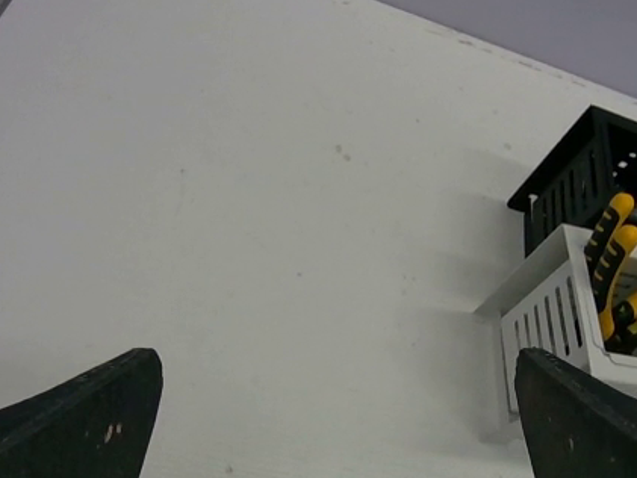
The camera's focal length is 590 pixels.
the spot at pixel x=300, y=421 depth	38.4 cm
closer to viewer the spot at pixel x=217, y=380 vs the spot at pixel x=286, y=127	The spot at pixel x=217, y=380
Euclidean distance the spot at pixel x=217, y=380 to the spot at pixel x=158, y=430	4.8 cm
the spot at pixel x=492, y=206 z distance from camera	54.0 cm
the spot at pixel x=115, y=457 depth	12.2 cm
